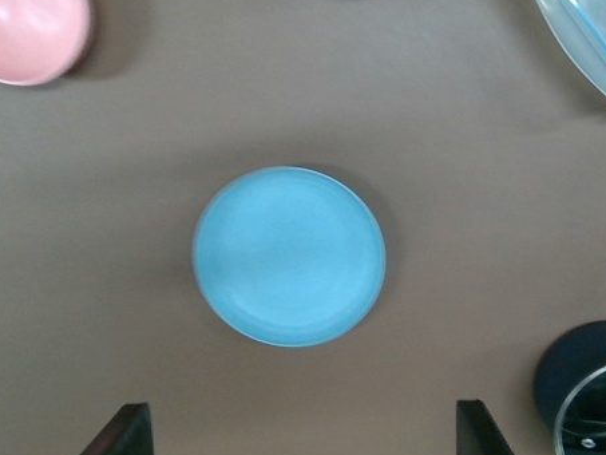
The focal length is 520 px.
Prompt: which one closer to camera, point [385, 193] or point [329, 428]?
Response: Point [385, 193]

Prompt: which one closer to camera, point [171, 402] or point [430, 88]?
Response: Point [430, 88]

Prompt: What's the z-distance of point [289, 269] from the camera (centimeters)? A rough figure will do. Don't use digits.
Response: Fifty-seven centimetres

Prompt: Quick one: depth of point [96, 52] (centimeters)? A rough figure will do. Don't use digits.
Response: Fifty-three centimetres

Prompt: how far away is point [118, 229] from the camera in this shot
(Unit: centimeters) A rough figure will do. Don't use digits.
Response: Fifty-eight centimetres

Prompt: Measure how far point [289, 269] and point [96, 52] are from each other. (Unit: centimeters) A rough figure will do. Don't use digits.
Response: Thirty centimetres

